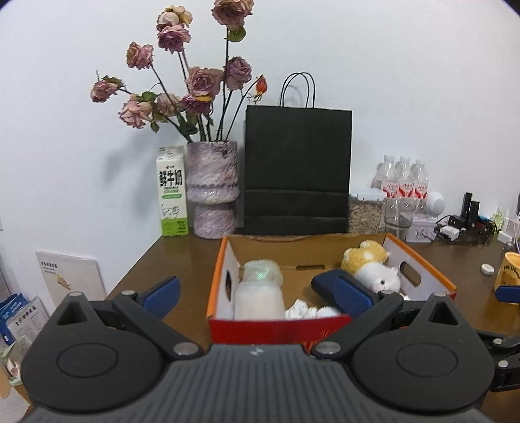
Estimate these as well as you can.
Query: Is the black paper bag farther from the camera than the navy case, or is it the other way around?
Result: the black paper bag
Query: What's the straight distance from the navy case at pixel (325, 283) over to the milk carton at pixel (172, 192)? Round it.
Result: ~0.44 meters
Query: What depth does the camera see the open cardboard box at? Round it.
Result: ~0.23 meters
Query: At what distance from the camera does the white plastic-wrapped jar appear? Round it.
Result: ~0.32 meters
